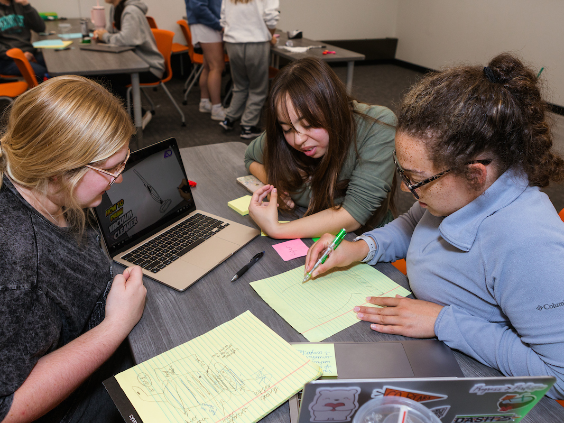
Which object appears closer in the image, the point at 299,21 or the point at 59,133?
the point at 59,133

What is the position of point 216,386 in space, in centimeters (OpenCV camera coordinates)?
(-12, 32, 73)

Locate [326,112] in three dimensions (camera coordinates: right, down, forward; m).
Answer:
(0.14, -0.31, 1.25)

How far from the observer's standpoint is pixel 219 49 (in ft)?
13.7

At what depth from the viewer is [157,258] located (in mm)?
1079

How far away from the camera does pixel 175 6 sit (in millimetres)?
5776

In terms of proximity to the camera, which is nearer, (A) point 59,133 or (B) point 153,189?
(A) point 59,133

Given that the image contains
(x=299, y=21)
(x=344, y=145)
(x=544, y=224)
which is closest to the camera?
(x=544, y=224)

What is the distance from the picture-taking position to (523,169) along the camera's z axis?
78 cm

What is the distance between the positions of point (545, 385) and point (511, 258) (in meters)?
0.26

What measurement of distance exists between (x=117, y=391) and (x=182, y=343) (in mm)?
150

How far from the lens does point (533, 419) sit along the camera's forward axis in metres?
0.70

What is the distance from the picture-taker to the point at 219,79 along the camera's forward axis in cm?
433

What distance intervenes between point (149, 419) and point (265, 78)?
3683mm

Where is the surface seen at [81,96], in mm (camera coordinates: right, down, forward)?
(-408, -234, 806)

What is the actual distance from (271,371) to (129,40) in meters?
3.58

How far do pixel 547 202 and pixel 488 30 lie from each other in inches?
232

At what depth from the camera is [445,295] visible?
91cm

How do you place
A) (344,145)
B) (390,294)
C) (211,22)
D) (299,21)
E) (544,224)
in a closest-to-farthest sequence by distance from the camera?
1. (544,224)
2. (390,294)
3. (344,145)
4. (211,22)
5. (299,21)

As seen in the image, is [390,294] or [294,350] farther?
[390,294]

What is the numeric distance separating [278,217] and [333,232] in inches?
7.6

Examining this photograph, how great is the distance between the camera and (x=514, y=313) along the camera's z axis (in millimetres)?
752

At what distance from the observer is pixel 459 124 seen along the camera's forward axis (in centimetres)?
75
